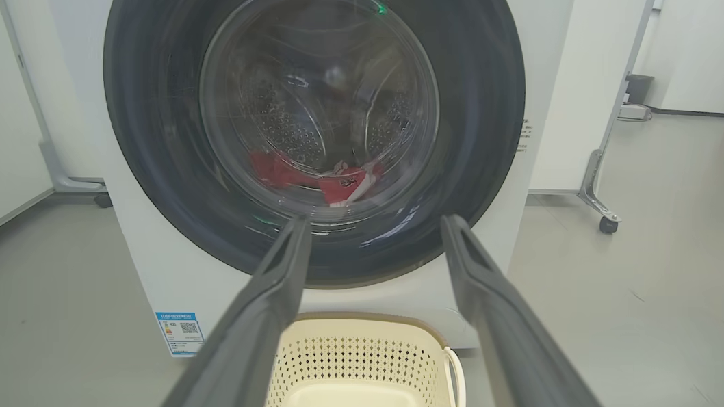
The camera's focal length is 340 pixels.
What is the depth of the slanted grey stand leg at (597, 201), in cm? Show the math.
Physical size ≈ 22.7 cm
Endpoints: (587, 165), (606, 233)
Apparent size = √((606 − 587)² + (233 − 165)²) = 71 px
Distance from the camera = focal length × physical size ÷ apparent size = 340 × 22.7 ÷ 71 = 108.7 cm
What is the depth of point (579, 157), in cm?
107.9
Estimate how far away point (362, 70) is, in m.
0.434
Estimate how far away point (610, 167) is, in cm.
156.1
